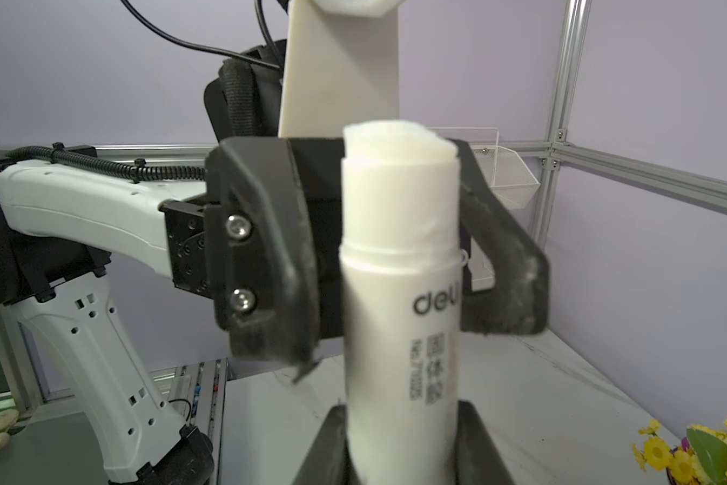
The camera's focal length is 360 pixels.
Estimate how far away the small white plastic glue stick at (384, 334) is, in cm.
6.9
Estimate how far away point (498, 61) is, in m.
0.746
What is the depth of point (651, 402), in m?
0.679
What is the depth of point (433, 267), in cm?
6.6
